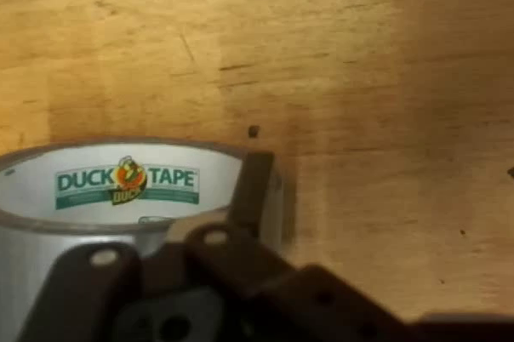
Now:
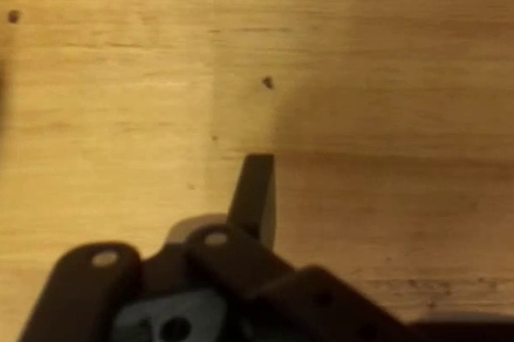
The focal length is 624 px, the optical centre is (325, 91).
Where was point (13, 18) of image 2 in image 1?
[252, 133]
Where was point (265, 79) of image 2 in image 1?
[510, 170]
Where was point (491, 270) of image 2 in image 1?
out of view
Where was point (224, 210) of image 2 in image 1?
[473, 301]
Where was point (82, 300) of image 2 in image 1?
on the gripper
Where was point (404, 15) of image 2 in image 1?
out of view
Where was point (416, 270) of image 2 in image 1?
out of view
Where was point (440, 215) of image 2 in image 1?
out of view
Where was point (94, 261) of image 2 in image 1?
on the gripper
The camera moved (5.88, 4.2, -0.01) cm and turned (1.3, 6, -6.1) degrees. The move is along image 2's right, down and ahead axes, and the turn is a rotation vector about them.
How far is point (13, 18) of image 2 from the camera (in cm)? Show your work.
Same point in image 1: (252, 133)
Lens distortion: small
Without the rotation = (252, 133) rotated by (-1.3, -6, 6.1) degrees = (180, 136)
Parallax in x = 180 - 13 = 167 px
Pixels from centre = 180 - 325 = -145 px
Depth = (focal length × move right - pixels from centre × move ahead) / parallax = (624 × 5.88 - (-145) × (-0.01)) / 167 = (3669.12 - 1.45) / 167 = 3667.67 / 167 = 22.0 cm
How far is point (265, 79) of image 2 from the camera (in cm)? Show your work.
Same point in image 1: (510, 170)
Lens distortion: small
Without the rotation = (510, 170) rotated by (-1.3, -6, 6.1) degrees = (432, 198)
Parallax in x = 432 - 265 = 167 px
Pixels from centre = 432 - 325 = 107 px
Depth = (focal length × move right - pixels from centre × move ahead) / parallax = (624 × 5.88 - 107 × (-0.01)) / 167 = (3669.12 - (-1.07)) / 167 = 3670.19 / 167 = 22.0 cm
